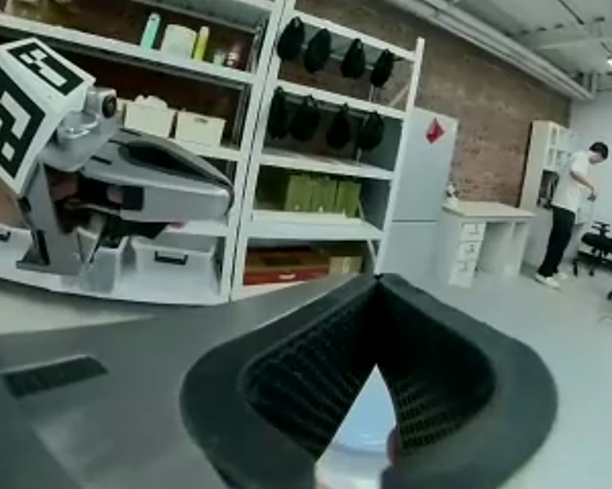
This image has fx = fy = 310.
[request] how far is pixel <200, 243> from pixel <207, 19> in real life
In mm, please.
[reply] 1549mm
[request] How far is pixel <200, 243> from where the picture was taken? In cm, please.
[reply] 192.7cm
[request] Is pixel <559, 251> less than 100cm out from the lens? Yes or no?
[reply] no
